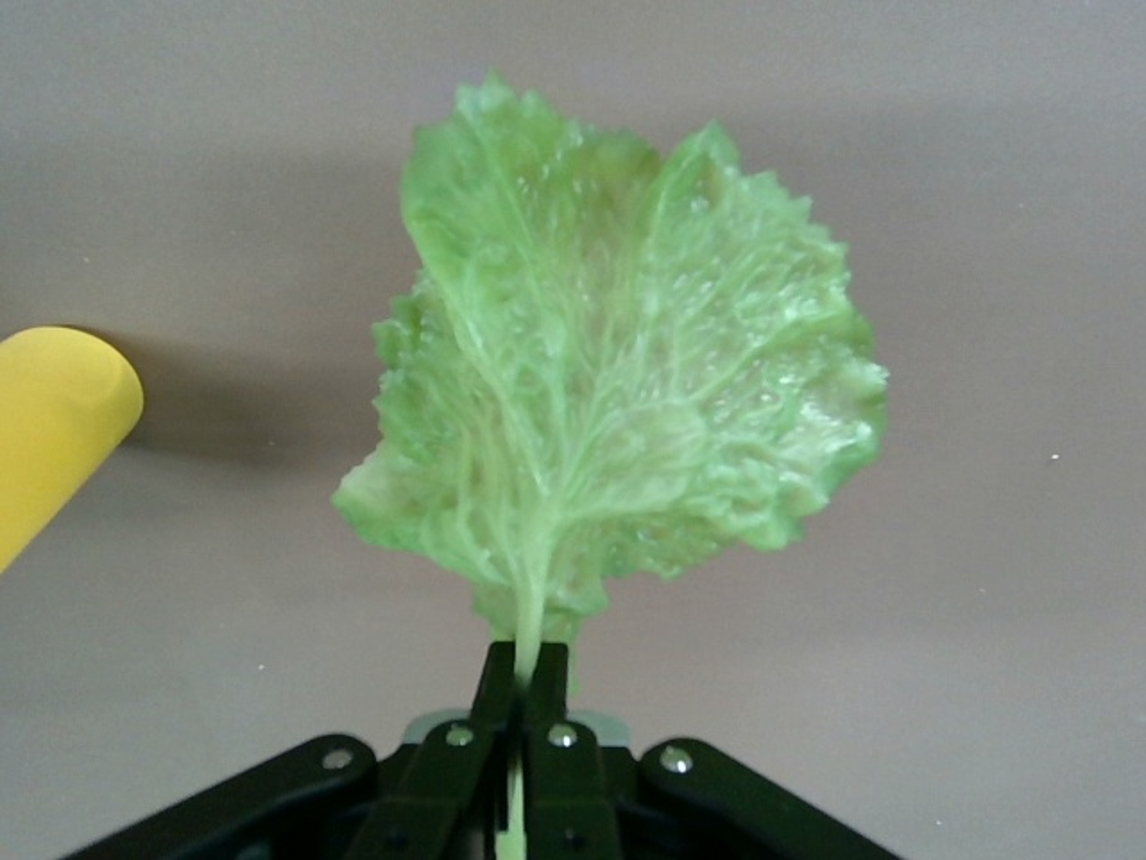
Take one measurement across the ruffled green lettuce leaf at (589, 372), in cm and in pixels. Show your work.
Actual span ≈ 9.8 cm
Endpoints: (401, 202), (782, 547)
Span in pixels = √((782 − 401)² + (547 − 202)²) = 514 px
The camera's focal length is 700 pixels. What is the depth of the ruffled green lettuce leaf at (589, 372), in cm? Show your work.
Depth = focal length × actual span / span in pixels = 700 × 9.8 / 514 = 13.3 cm
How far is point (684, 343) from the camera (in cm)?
13.1
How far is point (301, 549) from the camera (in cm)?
29.6
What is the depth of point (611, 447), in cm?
13.2
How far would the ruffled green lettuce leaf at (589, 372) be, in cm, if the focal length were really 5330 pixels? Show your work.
Depth = focal length × actual span / span in pixels = 5330 × 9.8 / 514 = 101.6 cm
